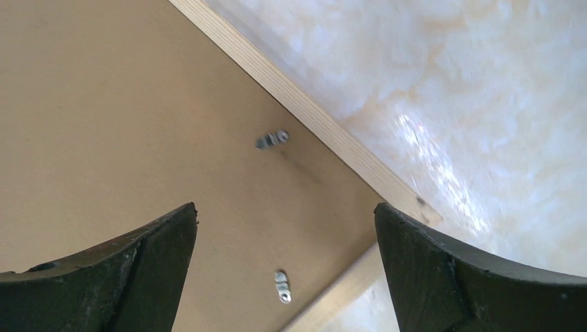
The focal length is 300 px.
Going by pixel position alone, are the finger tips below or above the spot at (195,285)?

above

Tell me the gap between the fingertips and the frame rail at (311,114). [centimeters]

7.4

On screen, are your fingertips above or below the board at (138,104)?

below

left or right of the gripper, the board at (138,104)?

left

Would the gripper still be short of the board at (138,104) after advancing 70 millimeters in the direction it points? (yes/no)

yes

